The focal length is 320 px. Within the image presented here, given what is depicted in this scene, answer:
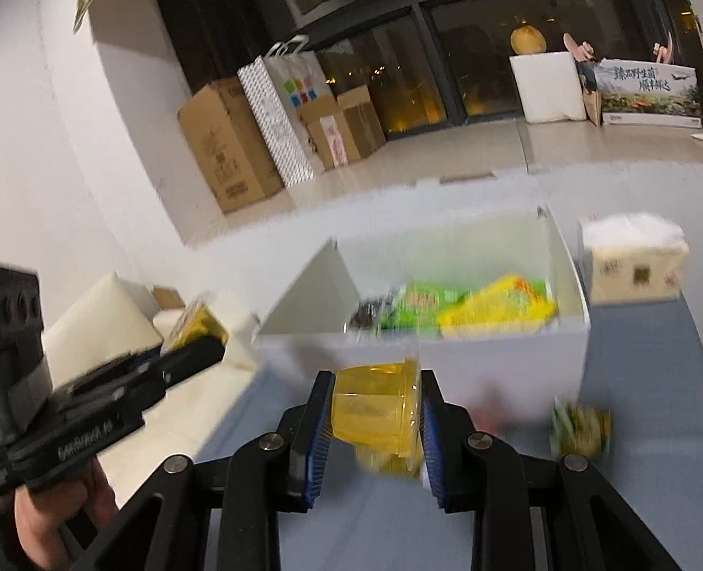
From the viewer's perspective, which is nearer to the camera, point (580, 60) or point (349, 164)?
point (580, 60)

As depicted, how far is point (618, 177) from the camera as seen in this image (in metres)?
0.321

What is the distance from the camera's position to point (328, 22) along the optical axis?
31.05 inches

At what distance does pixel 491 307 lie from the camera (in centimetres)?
32.4

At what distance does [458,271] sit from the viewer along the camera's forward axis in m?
0.395

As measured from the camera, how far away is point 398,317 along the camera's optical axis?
375 millimetres

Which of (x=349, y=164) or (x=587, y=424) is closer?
(x=587, y=424)

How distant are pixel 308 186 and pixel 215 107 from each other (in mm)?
370

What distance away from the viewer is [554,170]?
1.216 feet

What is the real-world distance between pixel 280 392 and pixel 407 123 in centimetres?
91.1

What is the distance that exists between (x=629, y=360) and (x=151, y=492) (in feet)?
1.201

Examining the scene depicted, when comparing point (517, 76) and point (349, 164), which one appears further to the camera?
point (349, 164)

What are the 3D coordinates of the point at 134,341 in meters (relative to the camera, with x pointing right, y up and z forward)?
(-0.871, -0.212, 1.057)

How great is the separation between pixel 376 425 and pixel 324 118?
0.864 meters

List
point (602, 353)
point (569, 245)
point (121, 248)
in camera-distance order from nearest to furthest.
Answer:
point (602, 353) < point (569, 245) < point (121, 248)

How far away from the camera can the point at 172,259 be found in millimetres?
966

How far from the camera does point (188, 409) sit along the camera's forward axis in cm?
84.4

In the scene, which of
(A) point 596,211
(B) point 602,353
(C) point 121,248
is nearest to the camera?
(B) point 602,353

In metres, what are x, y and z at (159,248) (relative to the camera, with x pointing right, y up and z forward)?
(-0.665, 0.132, 0.969)

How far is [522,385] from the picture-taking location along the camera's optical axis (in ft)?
0.675

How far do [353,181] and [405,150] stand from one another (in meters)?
0.219

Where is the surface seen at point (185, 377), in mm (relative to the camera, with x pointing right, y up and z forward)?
(-91, -48, 153)

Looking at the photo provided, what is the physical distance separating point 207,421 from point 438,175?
0.829 m
